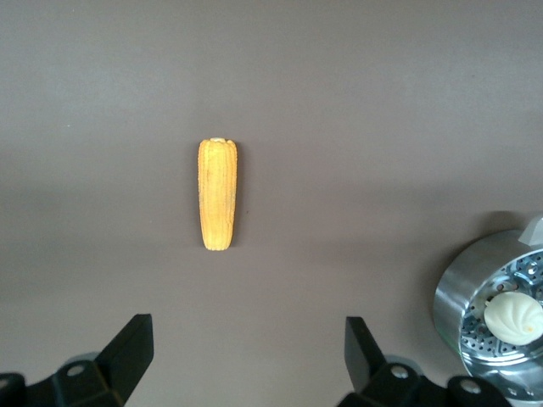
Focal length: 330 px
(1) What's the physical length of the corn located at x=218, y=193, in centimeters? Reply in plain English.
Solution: I'd guess 15.5 cm.
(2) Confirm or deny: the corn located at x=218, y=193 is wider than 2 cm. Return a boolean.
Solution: True
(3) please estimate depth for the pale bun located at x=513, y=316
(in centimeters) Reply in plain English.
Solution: Its depth is about 47.4 cm.
